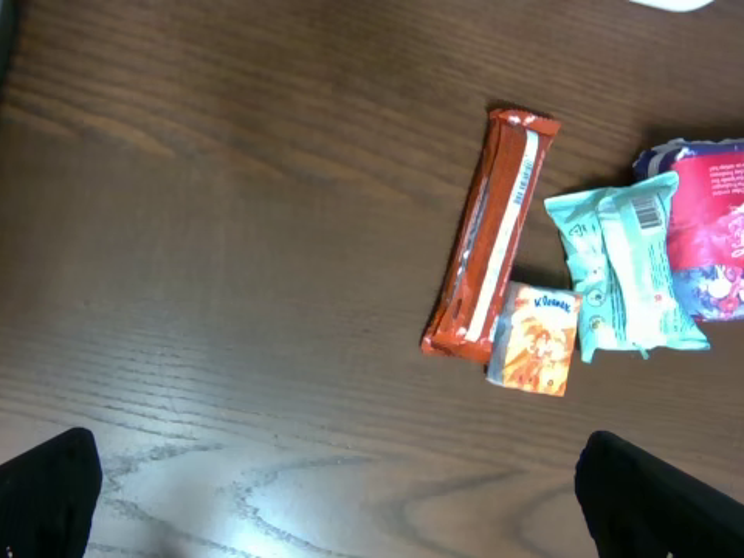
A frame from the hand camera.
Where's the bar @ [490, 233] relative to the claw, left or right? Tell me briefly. Measured against the claw, the bar @ [490, 233] lies right.
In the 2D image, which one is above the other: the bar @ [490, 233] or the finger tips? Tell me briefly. In the 2D image, the bar @ [490, 233] is above the finger tips.
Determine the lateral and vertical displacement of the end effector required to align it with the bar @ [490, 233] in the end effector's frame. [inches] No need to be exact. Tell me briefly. You'd move 4 in to the right and 2 in down.
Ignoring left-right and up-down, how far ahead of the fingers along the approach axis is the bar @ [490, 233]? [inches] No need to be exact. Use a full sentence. The fingertips would draw even with the bar @ [490, 233] after a forward move of 10 in.
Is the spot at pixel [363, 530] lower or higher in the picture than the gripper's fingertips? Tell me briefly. The spot at pixel [363, 530] is lower in the picture.
